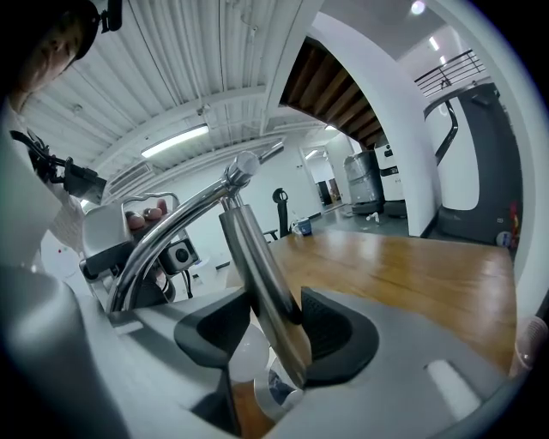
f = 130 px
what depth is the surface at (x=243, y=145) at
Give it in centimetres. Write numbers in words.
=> Two hundred sixty-four centimetres
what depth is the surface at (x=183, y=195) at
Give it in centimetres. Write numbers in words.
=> Two hundred sixty-eight centimetres
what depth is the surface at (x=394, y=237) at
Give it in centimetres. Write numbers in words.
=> Thirty-four centimetres
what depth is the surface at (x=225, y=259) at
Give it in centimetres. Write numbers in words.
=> Two hundred eighty-eight centimetres
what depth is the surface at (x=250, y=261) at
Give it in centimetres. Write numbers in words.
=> Nine centimetres
